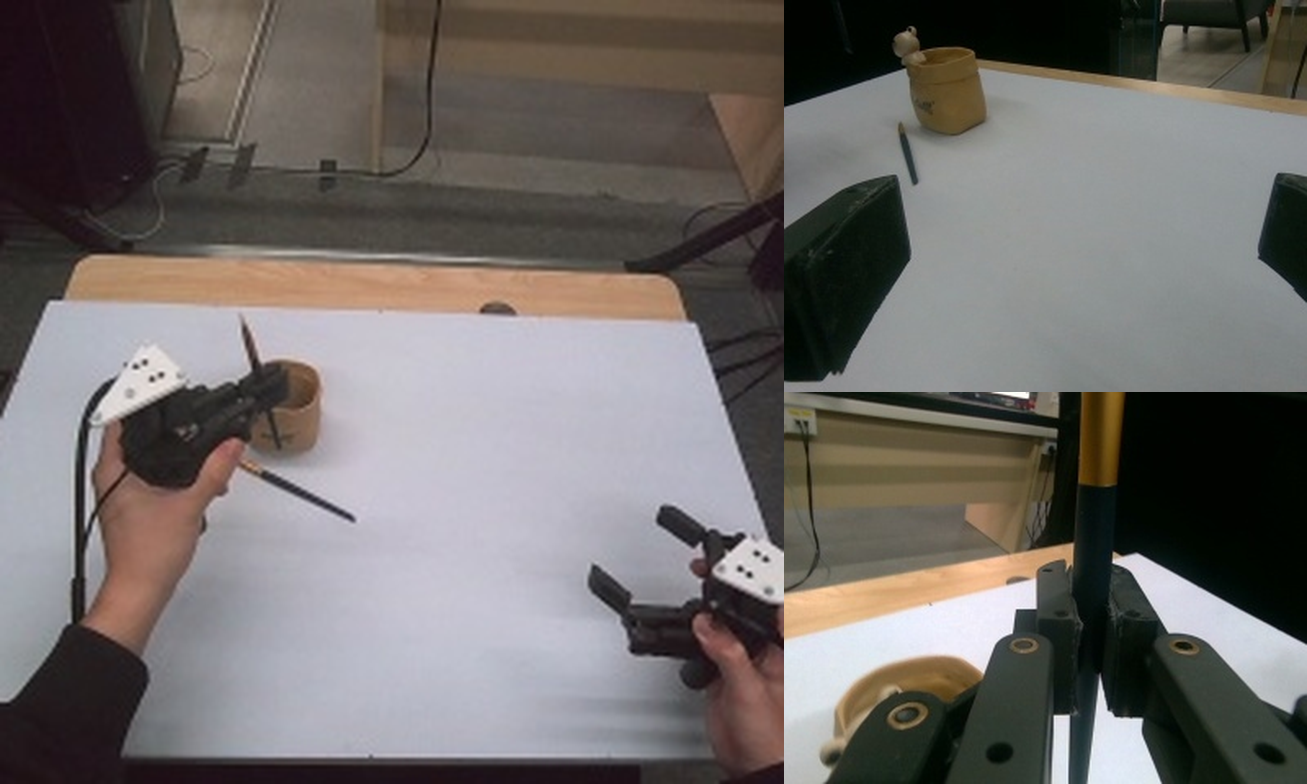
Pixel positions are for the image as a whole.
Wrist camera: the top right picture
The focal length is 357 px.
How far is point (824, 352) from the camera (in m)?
0.061
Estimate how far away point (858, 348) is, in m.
0.184
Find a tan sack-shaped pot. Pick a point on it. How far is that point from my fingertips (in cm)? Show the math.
Where the fingertips would meet: at (1086, 216), depth ≈ 11.2 cm
Tan sack-shaped pot: at (950, 90), depth ≈ 36.4 cm
Forward = object depth − fingertip depth = 36.4 − 11.2 = 25.2 cm
Right of the fingertips ≈ -12.0 cm
Down from the fingertips ≈ -11.5 cm
Total distance = √(forward² + right² + down²) = √(25.2² + (-12.0)² + (-11.5)²) = 30.2 cm
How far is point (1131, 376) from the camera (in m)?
0.158
